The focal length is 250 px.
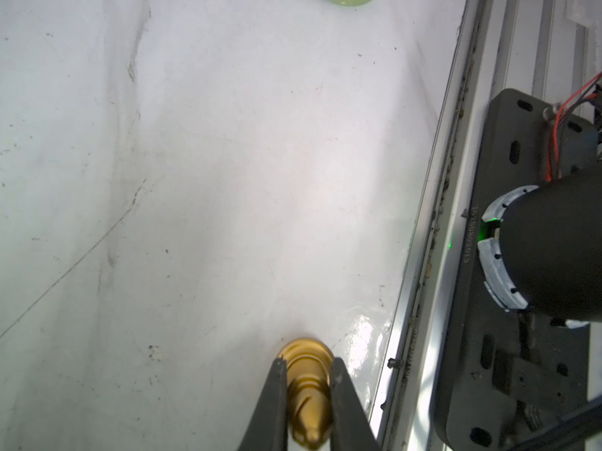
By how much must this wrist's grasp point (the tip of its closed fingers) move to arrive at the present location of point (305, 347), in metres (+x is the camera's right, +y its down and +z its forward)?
(0.002, -0.001, 0.014)

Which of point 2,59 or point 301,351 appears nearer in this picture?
point 301,351

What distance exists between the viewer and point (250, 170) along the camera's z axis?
0.438 ft

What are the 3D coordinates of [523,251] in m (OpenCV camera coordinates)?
(0.091, 0.010, 0.104)

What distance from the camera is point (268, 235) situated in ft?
0.42

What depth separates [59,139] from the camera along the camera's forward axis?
0.412ft

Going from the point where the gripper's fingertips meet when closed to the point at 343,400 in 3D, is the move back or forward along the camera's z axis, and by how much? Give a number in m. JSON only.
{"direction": "back", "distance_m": 0.023}

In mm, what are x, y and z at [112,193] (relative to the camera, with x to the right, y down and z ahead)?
(-91, -15, 123)

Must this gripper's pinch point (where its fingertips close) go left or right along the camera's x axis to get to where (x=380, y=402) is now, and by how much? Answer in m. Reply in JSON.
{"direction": "right", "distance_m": 0.036}

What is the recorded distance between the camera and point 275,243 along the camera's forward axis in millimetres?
126

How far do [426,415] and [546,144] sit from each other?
0.15 meters

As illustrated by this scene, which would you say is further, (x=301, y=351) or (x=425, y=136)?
(x=425, y=136)

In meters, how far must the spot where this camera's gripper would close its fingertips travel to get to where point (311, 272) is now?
0.04

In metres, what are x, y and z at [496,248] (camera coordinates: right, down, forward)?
(0.090, 0.010, 0.116)

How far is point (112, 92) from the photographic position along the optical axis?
13.4 cm

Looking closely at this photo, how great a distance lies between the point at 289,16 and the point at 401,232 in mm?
141

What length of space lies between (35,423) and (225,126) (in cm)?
14.4

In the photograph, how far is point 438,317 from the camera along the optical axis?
0.12 metres

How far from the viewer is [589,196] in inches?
3.45

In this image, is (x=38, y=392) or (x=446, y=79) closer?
(x=38, y=392)

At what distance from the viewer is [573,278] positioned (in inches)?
3.48

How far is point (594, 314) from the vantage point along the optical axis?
89 millimetres

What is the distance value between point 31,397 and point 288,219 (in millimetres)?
126

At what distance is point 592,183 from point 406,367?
0.325 ft

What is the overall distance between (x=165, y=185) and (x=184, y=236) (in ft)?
0.09
